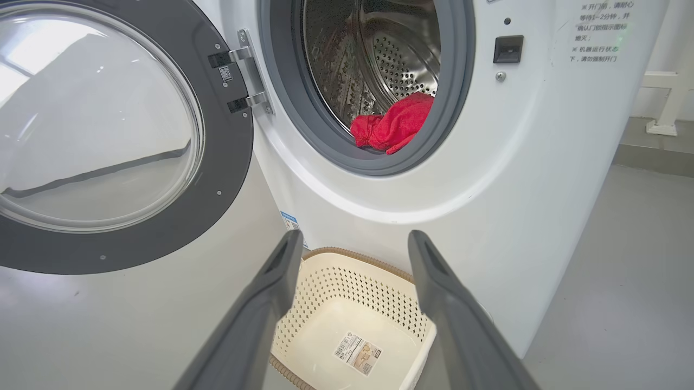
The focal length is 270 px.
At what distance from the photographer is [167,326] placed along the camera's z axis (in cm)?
66.1

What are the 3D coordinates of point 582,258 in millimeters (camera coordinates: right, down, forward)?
(548, 94, 599)

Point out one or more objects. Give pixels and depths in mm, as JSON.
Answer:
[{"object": "basket", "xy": [347, 287], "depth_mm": 601}]

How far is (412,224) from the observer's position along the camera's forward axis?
0.409m

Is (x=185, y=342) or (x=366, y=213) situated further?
(x=185, y=342)

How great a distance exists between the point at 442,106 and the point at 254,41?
347 mm

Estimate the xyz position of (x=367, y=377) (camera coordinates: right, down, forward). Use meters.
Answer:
(0.038, 0.293, 0.485)

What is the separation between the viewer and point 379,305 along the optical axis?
1.844 ft

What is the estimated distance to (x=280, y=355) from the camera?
1.674 ft

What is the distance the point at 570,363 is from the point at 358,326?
1.266 feet

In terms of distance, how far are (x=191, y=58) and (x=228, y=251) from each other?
23.71 inches

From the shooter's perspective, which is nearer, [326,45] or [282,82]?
[282,82]

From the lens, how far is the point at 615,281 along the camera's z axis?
1.777ft

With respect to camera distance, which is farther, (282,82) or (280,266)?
(282,82)

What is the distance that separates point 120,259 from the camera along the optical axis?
442mm

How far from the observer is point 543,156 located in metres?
0.245

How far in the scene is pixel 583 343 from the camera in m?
0.461

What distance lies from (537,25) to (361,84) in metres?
0.560
